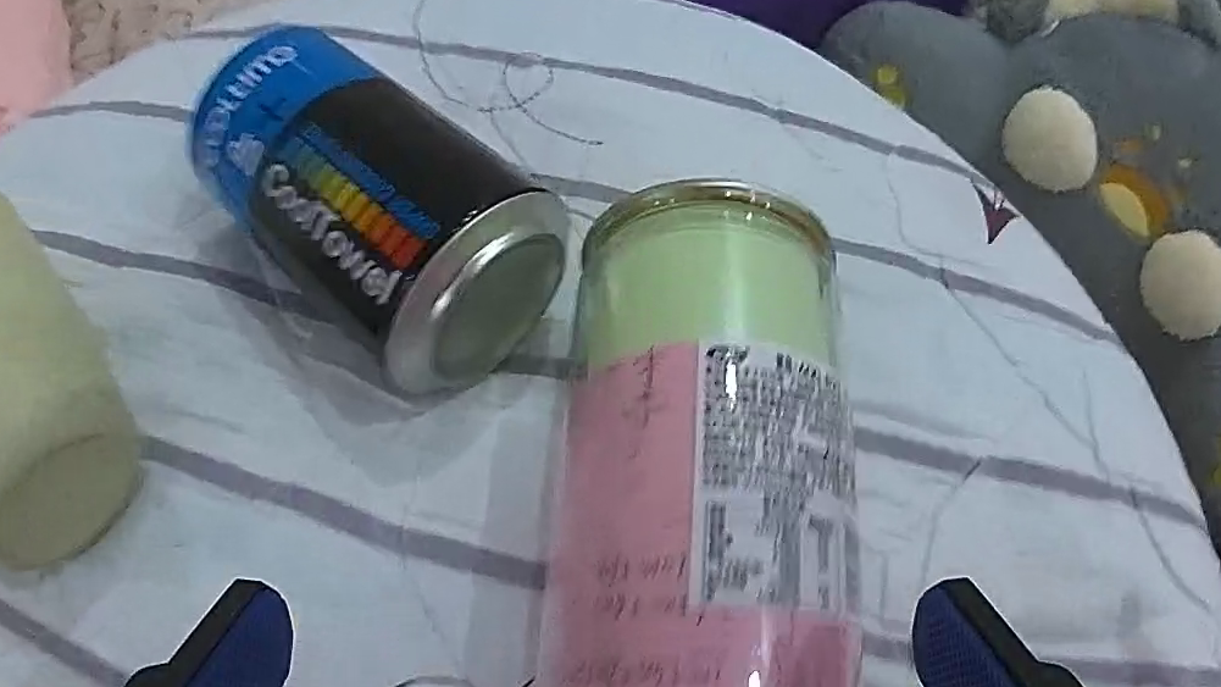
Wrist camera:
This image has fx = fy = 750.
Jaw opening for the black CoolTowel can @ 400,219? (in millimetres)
57
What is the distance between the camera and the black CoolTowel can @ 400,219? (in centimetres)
16.5
